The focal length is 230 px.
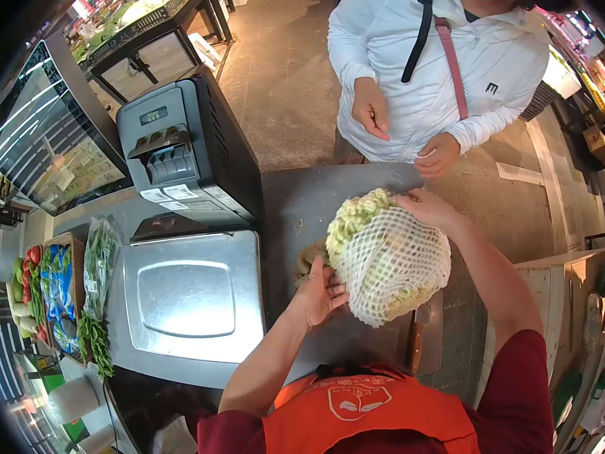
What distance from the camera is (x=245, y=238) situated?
42.1 centimetres

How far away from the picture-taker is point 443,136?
423mm

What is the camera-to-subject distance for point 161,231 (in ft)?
1.575

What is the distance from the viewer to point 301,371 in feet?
1.498

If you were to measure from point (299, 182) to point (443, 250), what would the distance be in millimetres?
362

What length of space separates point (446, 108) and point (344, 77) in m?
0.221

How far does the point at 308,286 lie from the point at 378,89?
0.382 meters

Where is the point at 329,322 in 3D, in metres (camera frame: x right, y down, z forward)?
(0.058, 0.212, 0.486)

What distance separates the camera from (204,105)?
0.191 metres

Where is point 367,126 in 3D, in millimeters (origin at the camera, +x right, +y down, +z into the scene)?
(113, -180, 375)

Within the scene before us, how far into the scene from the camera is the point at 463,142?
1.357 feet

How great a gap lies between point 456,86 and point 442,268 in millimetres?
375

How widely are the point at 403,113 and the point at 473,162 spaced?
1.359 m

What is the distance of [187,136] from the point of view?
194 mm

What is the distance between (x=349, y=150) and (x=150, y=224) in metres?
0.660

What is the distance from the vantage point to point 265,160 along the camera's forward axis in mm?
1345

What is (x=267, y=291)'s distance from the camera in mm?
478

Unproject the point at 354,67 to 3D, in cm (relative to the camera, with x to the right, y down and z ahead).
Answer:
(9.5, -31.5, 37.0)
